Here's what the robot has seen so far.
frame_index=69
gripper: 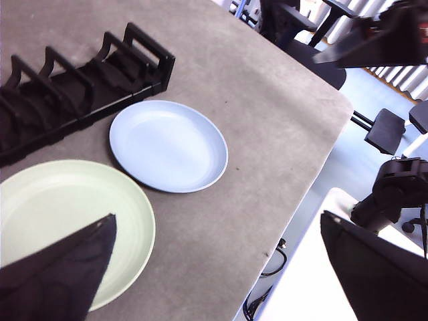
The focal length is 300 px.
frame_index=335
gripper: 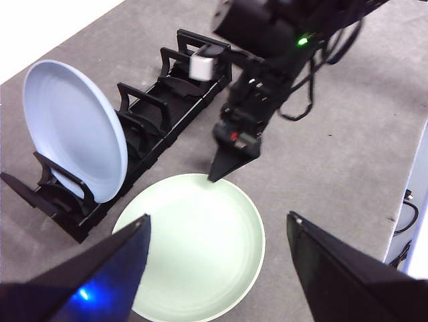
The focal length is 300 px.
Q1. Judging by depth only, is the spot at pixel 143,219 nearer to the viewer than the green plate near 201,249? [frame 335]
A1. Yes.

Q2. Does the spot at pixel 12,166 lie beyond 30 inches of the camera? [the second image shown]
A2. No.

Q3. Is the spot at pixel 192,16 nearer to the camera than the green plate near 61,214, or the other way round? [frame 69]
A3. The green plate near 61,214.

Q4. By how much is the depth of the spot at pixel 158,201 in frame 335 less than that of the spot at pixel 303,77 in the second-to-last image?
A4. 16.7 inches.

